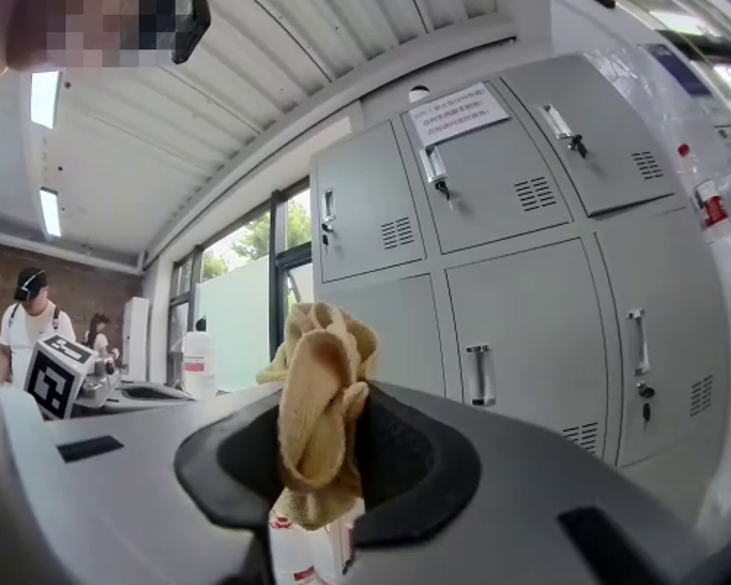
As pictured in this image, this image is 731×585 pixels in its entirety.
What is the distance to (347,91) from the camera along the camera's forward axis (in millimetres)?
1089

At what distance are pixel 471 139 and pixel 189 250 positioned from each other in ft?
12.116

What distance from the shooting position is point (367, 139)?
54.8 centimetres

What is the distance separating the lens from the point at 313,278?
0.569m

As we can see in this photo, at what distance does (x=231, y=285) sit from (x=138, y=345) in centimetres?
212.1

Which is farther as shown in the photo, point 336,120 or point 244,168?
point 244,168

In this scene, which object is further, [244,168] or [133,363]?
[133,363]

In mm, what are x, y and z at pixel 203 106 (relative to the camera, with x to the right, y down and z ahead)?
(-1180, -1408, 1046)

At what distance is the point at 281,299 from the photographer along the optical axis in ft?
5.404

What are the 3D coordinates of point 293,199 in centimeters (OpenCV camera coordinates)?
(-64.9, -85.0, 182.9)

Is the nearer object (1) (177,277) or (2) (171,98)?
(2) (171,98)

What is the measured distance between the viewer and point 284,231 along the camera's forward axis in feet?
5.806

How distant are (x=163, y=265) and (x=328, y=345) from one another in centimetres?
427.5

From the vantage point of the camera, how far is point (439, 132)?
0.454 m

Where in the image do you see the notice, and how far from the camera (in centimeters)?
(459, 114), 43.2 centimeters

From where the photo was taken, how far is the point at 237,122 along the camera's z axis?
4.220 feet

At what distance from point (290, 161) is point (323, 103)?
1.754 ft

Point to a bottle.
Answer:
(293, 559)

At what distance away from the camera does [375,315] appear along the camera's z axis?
47.5cm
